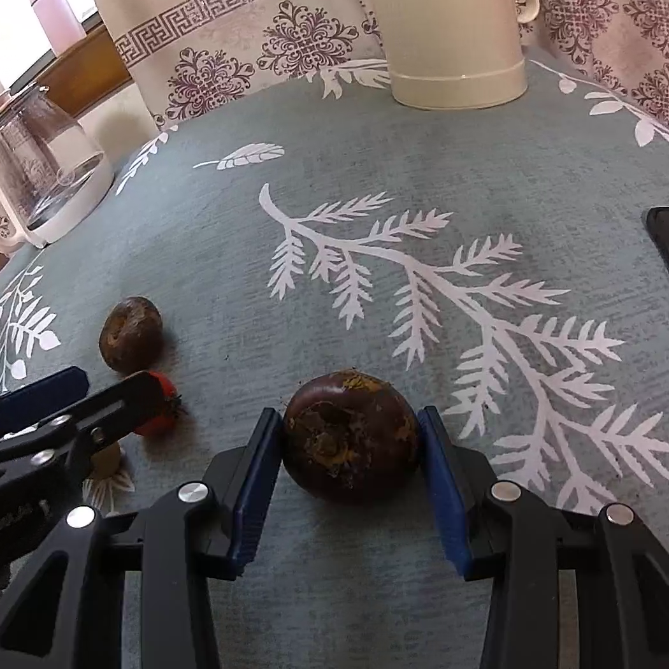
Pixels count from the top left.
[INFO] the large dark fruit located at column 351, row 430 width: 1.5 in.
